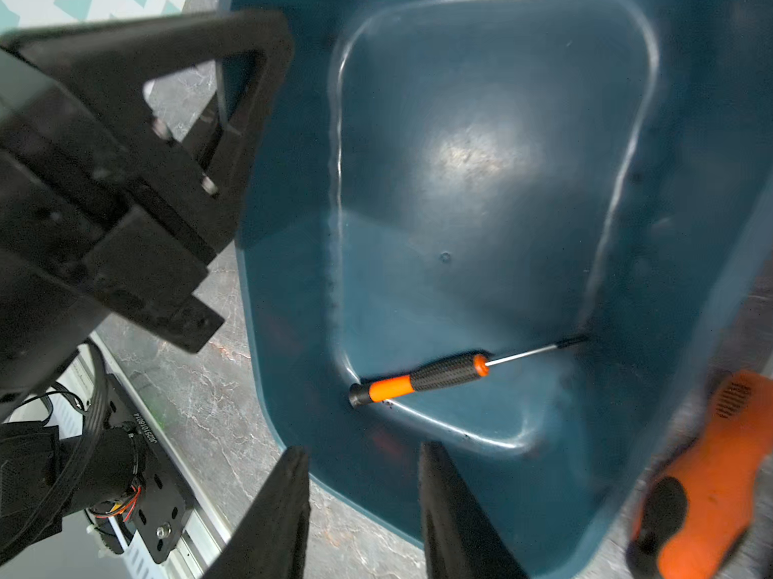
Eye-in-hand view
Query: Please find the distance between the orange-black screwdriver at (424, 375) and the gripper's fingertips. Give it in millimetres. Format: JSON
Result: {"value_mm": 112}
